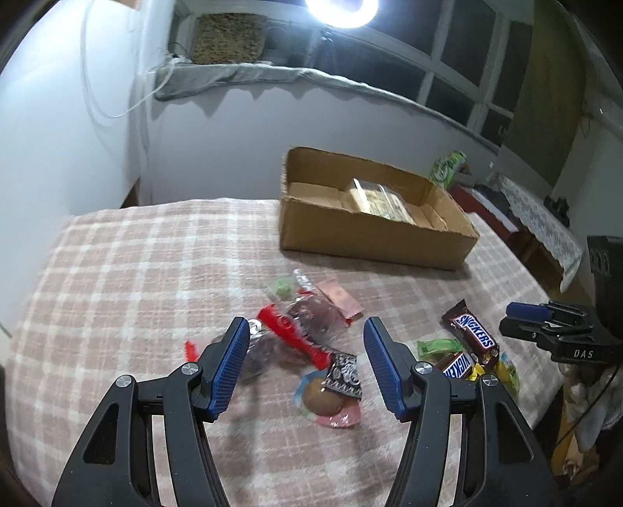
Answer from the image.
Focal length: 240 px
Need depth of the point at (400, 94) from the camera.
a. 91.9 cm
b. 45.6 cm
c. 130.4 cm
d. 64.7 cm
c
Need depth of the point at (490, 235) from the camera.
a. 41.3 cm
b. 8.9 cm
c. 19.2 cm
a
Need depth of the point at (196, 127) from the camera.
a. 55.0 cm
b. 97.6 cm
a
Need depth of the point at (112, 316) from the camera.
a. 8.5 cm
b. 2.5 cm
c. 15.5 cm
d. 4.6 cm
c
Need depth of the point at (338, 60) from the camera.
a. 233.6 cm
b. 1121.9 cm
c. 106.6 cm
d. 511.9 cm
c
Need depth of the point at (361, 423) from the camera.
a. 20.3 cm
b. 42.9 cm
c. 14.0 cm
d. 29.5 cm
c
